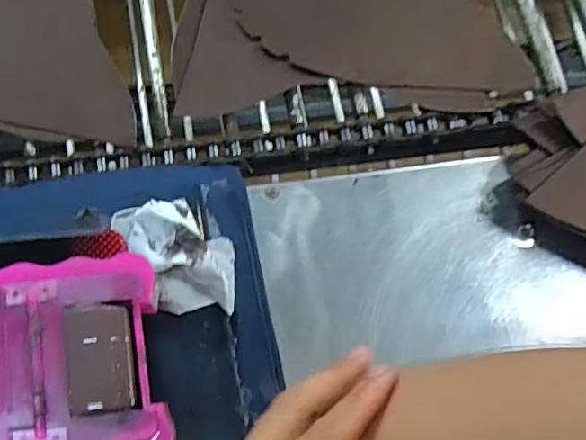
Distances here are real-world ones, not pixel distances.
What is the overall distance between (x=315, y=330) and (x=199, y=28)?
0.933 ft

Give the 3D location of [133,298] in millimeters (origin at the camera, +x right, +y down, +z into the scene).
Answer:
(-82, 40, 268)

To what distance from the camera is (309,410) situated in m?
0.23

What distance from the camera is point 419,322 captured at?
0.44 metres

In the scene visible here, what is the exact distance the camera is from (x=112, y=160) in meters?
0.45

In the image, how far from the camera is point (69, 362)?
0.25 meters

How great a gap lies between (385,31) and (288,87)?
4.10 inches

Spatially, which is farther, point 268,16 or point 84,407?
point 268,16

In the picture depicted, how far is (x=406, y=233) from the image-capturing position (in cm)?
46.3

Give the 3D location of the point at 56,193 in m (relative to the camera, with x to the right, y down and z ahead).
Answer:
(-0.193, -0.023, 0.419)

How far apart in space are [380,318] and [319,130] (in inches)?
6.75

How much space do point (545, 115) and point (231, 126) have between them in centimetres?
24.8

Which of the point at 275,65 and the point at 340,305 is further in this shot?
the point at 275,65

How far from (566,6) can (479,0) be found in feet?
0.25

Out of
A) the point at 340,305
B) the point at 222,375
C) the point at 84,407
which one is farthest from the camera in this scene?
the point at 340,305

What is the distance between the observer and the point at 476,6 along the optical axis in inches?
22.58

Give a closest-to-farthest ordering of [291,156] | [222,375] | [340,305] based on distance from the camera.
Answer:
[222,375]
[340,305]
[291,156]

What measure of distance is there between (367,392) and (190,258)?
0.17m

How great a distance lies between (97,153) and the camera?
445 millimetres

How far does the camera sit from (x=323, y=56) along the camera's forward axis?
1.688ft

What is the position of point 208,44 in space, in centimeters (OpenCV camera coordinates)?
(-7.8, -15.2, 49.7)

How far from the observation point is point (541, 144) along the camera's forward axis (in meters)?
0.50

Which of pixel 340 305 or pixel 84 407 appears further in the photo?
pixel 340 305
